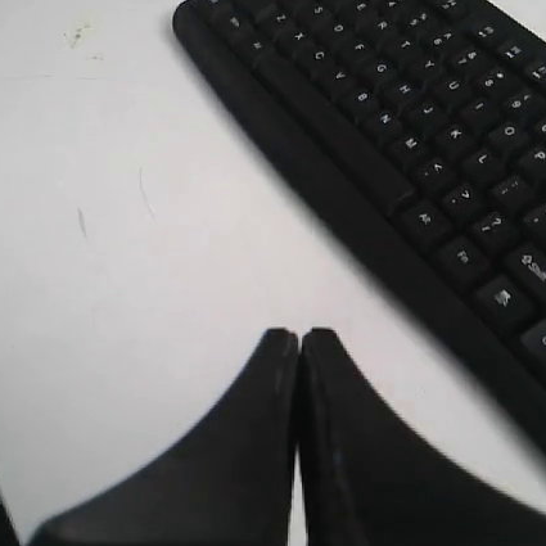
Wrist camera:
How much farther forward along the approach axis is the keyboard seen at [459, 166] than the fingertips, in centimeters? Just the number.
18.0
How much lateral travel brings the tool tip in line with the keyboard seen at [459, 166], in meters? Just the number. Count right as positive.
+0.077
